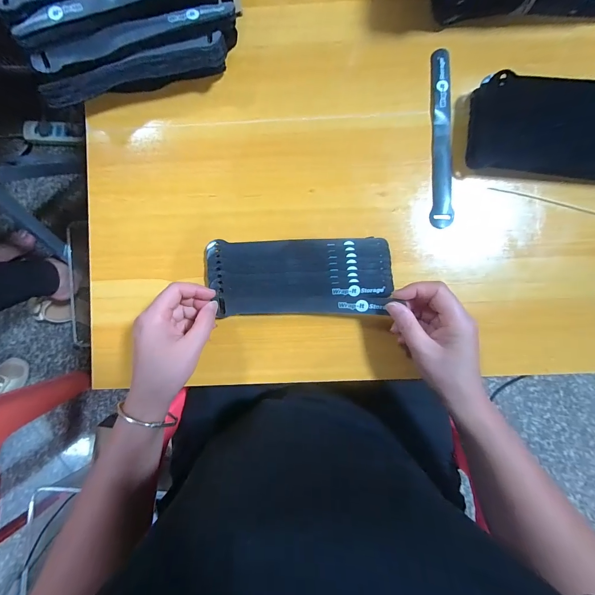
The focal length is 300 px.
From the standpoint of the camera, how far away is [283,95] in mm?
353

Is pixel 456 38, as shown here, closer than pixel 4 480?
Yes

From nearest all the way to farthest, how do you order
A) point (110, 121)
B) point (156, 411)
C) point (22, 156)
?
point (156, 411)
point (110, 121)
point (22, 156)

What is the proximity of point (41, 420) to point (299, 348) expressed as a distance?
935mm

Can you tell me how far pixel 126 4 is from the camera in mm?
275

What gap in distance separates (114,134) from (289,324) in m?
0.30

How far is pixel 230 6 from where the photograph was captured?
0.981 ft

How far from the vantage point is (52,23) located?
0.870 ft

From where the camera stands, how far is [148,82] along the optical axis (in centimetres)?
32.3

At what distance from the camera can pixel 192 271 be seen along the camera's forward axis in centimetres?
33.4

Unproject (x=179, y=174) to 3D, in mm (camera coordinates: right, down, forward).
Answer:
(-139, -144, 338)

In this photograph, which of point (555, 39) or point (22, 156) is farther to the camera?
point (22, 156)

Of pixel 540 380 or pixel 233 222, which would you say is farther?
pixel 540 380

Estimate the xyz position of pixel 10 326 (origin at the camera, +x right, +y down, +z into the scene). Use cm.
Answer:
(-82.1, 8.1, 81.9)

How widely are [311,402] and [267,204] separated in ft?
0.75

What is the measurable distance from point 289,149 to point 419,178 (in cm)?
15.4

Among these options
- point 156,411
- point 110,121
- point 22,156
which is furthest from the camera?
point 22,156

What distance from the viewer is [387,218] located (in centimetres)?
34.3

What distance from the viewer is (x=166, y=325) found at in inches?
10.70

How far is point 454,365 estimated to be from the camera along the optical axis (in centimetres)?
27.4

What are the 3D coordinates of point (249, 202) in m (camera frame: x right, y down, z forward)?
(-0.056, -0.109, 0.334)

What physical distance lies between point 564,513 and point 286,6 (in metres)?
0.60

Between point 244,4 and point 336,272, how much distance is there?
0.35 m
